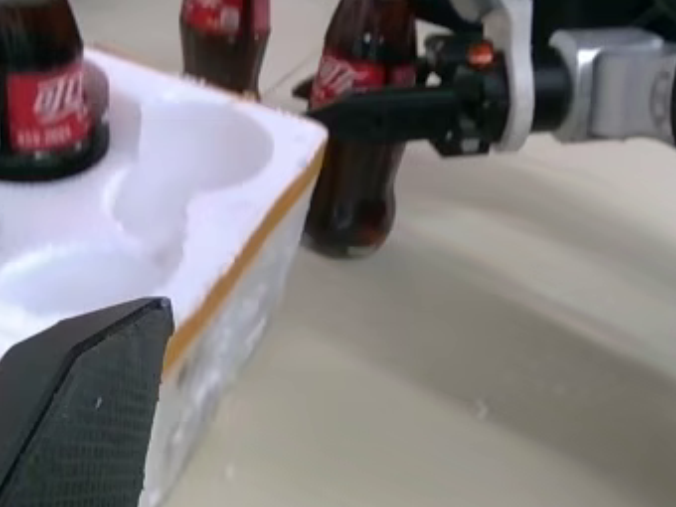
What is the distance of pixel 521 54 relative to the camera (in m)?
0.40

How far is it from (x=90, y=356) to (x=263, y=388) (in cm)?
28.7

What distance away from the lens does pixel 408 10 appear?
1.272ft

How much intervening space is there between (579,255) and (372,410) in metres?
0.20

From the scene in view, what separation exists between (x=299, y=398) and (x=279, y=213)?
0.09 m

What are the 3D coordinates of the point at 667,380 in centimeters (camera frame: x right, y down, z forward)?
(17.3, 6.7, 40.7)

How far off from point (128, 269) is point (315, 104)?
163 millimetres

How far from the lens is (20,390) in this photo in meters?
0.07

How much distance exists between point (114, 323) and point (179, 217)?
21.9cm

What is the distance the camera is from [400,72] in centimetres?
39.5

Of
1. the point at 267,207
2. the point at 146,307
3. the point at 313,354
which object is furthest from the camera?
the point at 313,354

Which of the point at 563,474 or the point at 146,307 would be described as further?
the point at 563,474

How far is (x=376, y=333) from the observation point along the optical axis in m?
0.40

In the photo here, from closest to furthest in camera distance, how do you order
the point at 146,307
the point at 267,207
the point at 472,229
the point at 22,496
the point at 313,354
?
the point at 22,496 < the point at 146,307 < the point at 267,207 < the point at 313,354 < the point at 472,229

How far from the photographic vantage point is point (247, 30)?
47.8 cm

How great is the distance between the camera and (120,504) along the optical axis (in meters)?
0.08

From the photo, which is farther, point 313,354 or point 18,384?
point 313,354

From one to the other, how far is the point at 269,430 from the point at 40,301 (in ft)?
0.39

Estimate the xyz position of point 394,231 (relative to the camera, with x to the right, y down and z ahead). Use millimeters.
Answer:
(33, -13, 473)

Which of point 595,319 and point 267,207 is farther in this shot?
point 595,319

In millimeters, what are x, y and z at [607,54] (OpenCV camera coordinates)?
(140, -104, 407)

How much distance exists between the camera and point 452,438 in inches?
13.95

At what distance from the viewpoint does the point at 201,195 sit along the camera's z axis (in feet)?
1.00
